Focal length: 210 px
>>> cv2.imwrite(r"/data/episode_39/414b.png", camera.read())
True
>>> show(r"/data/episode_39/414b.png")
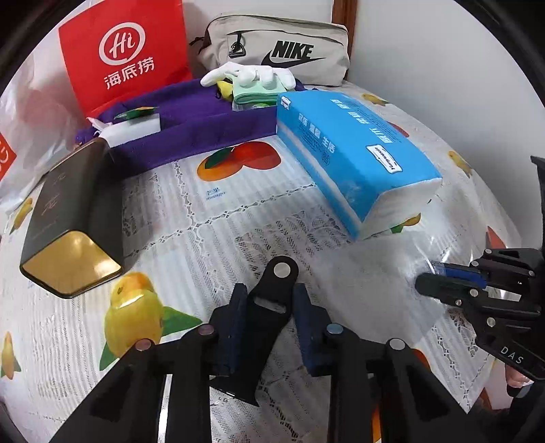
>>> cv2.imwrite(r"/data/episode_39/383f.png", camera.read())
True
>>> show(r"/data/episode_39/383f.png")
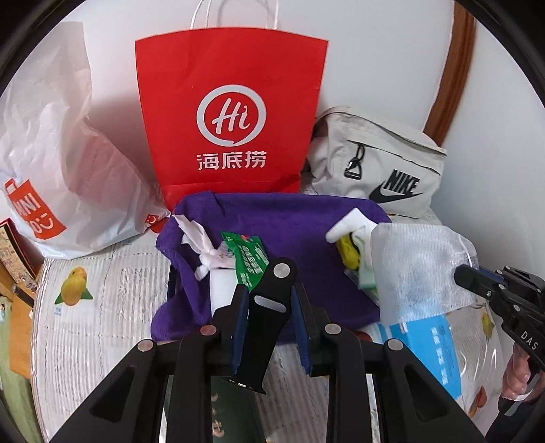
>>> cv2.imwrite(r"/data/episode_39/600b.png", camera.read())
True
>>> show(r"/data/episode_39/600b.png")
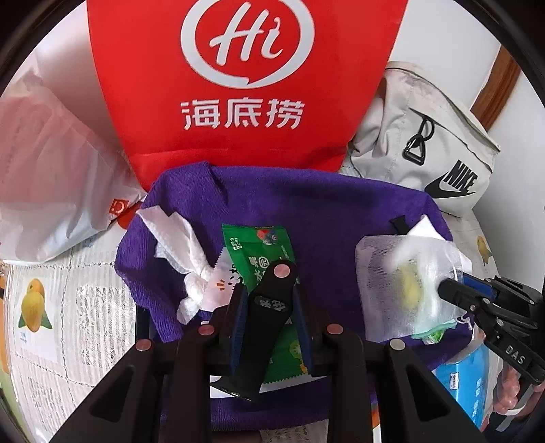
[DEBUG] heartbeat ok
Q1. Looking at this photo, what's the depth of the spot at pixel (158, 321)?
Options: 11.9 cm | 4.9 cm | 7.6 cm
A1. 11.9 cm

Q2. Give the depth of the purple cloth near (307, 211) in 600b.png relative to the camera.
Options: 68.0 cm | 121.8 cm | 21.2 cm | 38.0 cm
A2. 21.2 cm

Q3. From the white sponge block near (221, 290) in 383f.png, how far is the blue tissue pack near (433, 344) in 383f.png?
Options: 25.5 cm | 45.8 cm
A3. 25.5 cm

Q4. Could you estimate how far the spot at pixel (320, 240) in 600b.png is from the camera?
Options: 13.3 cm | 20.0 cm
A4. 20.0 cm

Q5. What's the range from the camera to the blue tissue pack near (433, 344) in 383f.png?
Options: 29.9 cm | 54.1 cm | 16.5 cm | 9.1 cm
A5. 16.5 cm

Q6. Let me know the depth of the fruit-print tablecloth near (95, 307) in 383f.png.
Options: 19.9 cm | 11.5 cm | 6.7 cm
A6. 19.9 cm

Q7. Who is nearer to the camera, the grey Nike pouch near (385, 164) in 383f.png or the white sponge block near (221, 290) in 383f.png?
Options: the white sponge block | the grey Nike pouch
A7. the white sponge block

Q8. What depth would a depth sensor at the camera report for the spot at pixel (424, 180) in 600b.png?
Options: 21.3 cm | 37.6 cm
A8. 21.3 cm

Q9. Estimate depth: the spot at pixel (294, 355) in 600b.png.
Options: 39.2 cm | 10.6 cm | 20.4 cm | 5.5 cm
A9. 10.6 cm

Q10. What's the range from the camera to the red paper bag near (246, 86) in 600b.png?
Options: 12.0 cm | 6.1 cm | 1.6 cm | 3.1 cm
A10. 12.0 cm

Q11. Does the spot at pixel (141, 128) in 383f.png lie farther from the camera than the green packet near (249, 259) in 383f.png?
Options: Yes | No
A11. Yes

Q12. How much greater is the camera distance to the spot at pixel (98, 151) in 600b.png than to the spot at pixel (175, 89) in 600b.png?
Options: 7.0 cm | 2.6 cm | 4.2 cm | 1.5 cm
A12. 2.6 cm

